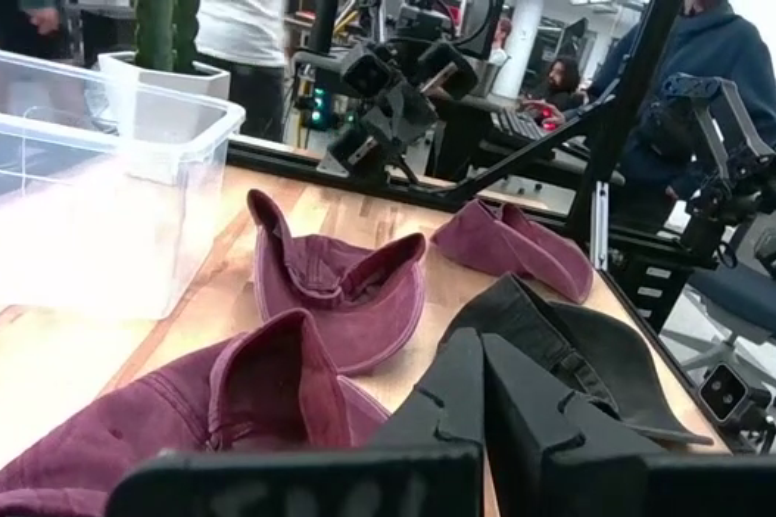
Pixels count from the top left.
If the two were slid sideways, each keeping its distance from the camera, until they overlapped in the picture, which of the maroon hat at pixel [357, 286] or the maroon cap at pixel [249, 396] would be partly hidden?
The maroon hat
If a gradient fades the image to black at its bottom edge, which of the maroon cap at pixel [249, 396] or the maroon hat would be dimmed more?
The maroon cap
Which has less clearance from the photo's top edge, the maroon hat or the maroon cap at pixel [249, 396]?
The maroon hat
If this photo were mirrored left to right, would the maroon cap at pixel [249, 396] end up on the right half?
Yes
